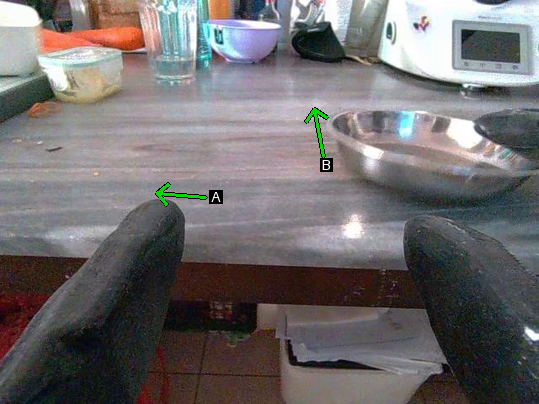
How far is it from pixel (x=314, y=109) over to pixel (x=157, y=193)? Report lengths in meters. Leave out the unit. 0.237
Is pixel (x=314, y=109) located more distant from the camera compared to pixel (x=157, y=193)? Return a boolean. True
